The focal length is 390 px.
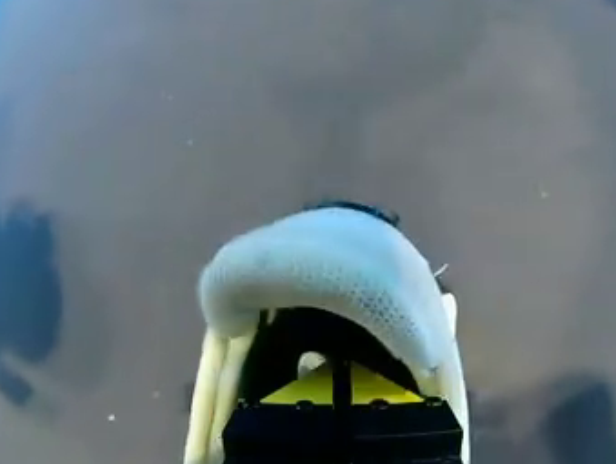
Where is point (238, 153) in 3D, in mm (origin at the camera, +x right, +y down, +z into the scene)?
(-37, -41, 201)

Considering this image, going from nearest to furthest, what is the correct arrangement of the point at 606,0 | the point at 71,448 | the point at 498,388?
the point at 498,388 < the point at 71,448 < the point at 606,0

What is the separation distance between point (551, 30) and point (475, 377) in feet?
0.74

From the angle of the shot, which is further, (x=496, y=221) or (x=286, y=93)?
(x=286, y=93)

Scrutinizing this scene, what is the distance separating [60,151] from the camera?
0.733 ft

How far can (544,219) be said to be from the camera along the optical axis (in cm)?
16.9

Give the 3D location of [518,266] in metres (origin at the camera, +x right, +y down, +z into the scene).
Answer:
(0.101, 0.018, 0.166)

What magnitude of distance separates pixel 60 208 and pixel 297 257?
0.22 m

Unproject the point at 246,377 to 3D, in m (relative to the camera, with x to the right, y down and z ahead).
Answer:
(-0.017, 0.039, 0.096)

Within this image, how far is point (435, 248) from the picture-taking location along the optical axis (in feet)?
0.57

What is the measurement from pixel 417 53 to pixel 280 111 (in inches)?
3.45

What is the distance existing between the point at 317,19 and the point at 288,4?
0.03m

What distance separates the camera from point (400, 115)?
19.4cm

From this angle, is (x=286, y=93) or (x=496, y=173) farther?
(x=286, y=93)

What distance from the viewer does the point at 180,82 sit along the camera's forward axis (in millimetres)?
220

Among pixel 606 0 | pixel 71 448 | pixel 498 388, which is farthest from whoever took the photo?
pixel 606 0

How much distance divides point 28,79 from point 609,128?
0.45 metres

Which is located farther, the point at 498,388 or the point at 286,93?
the point at 286,93

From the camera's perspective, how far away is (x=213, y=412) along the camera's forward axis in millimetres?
91

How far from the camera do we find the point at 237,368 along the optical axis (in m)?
0.09

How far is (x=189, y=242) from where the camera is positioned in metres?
0.19

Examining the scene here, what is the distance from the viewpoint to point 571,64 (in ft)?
0.62
